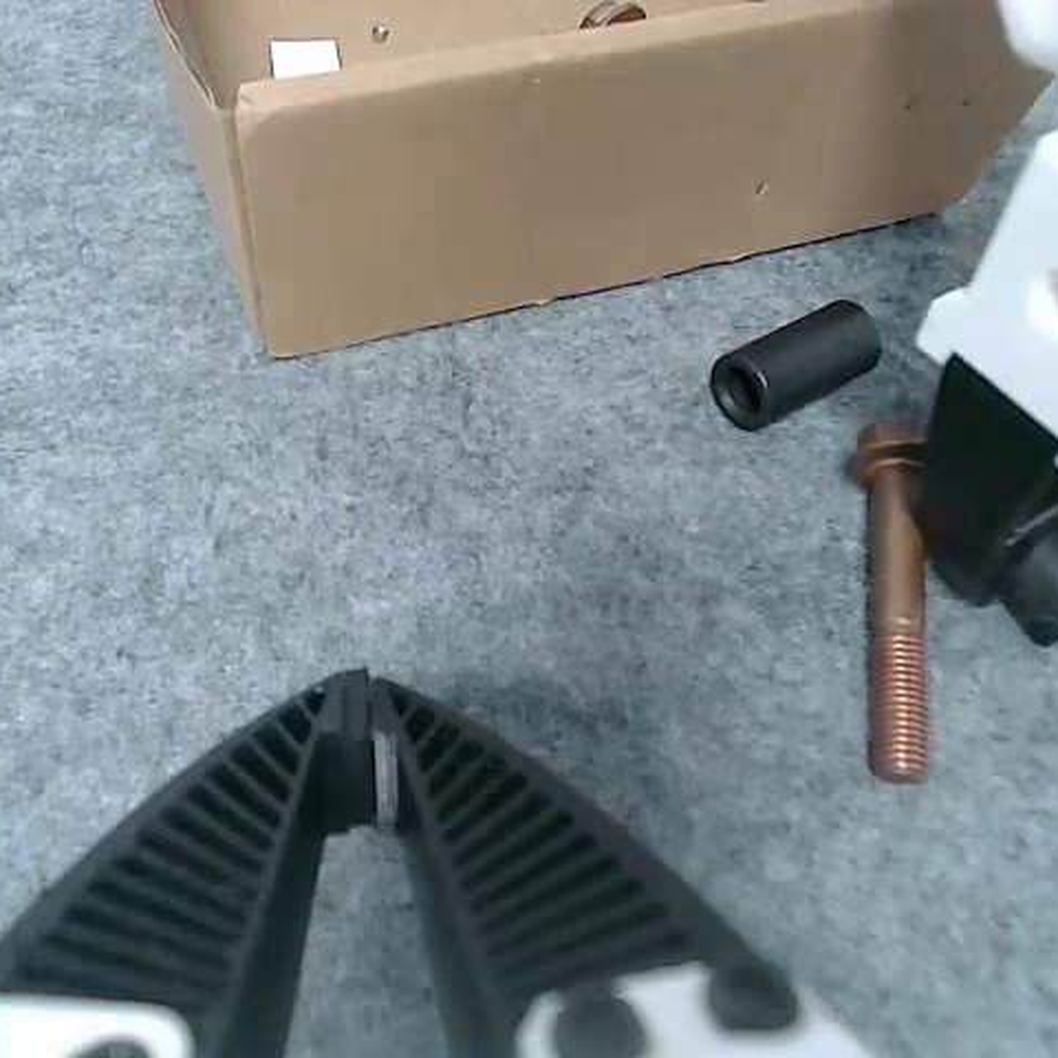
(1) How far should the jaws open to grab the sleeve at pixel column 794, row 366 in mm? No need to be exact.
Solution: around 17 mm
(2) How far does the sleeve at pixel column 794, row 366 extend at its longest in mm? No need to be exact.
Solution: around 37 mm
(3) Guess how far the bolt at pixel column 893, row 605 is from the lens. Answer in mm. No need to be exact.
Solution: around 190 mm
